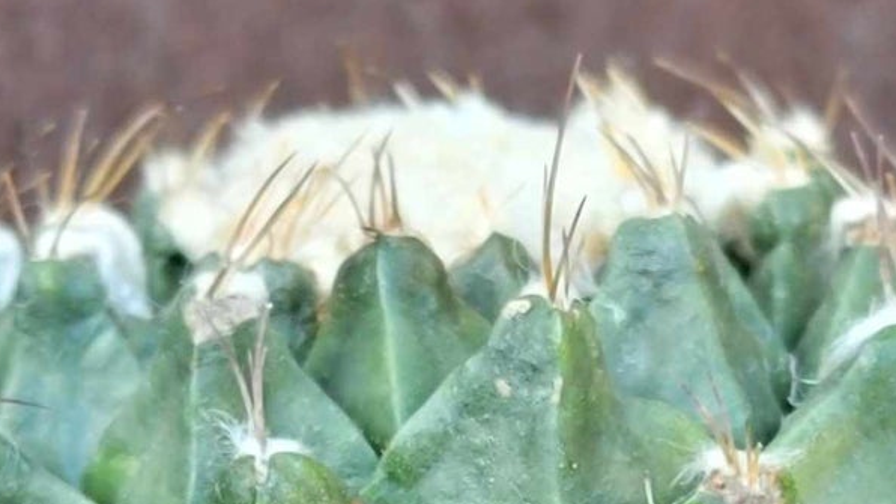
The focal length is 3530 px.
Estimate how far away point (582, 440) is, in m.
0.210
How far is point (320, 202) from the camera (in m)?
0.237
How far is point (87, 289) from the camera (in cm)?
23.1
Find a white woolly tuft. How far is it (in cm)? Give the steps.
Pixel: (451, 172)
Edge pixels: (152, 191), (803, 152)
Size in pixels = sqrt((803 - 152)^2 + (191 - 152)^2) = 652 px
Actual size: about 4.5 cm
Distance = focal length * actual size / size in pixels = 3530 * 4.5 / 652 = 24.4 cm
